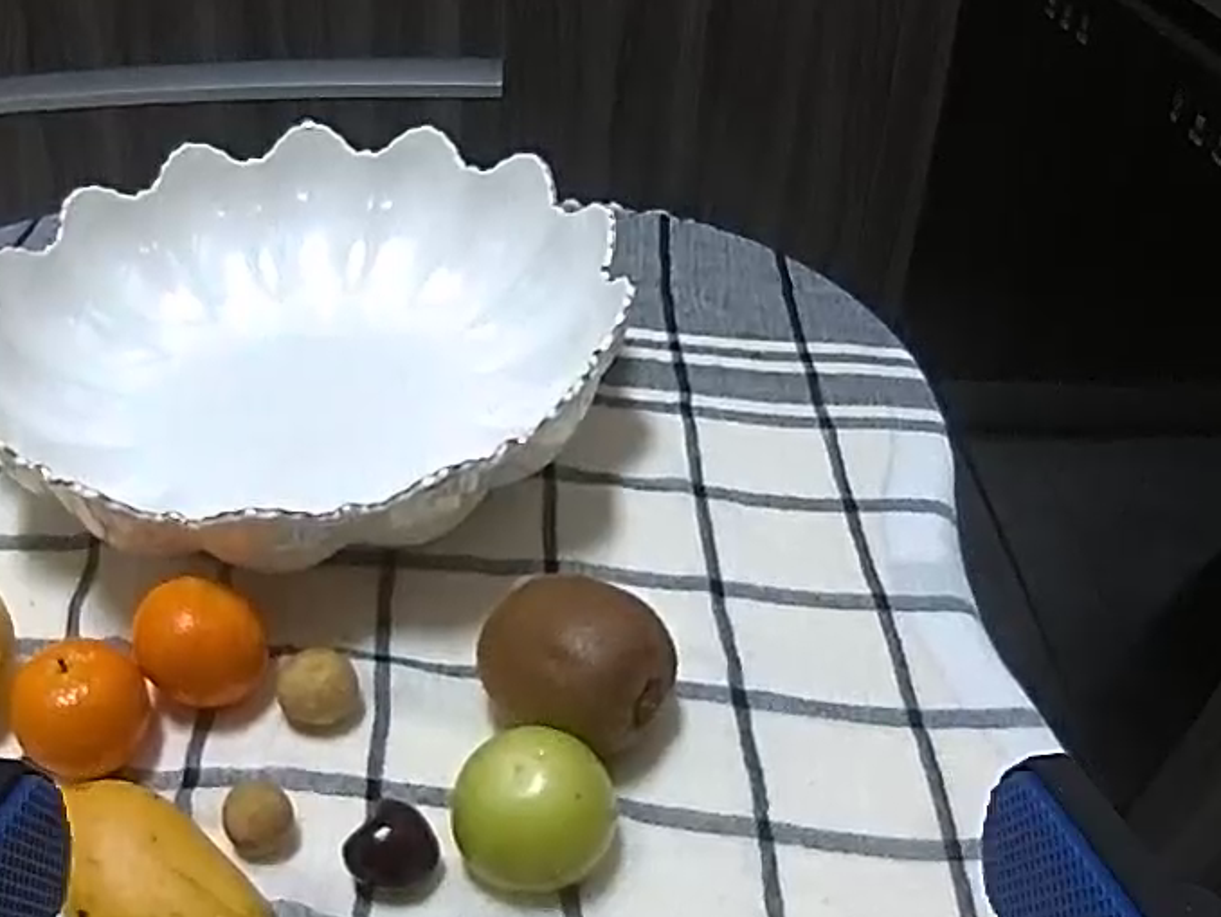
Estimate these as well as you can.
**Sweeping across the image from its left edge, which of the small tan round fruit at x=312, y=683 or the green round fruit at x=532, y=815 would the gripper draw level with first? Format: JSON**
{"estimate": "the small tan round fruit"}

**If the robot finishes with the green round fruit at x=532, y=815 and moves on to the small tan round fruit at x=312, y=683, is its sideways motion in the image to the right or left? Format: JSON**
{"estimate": "left"}

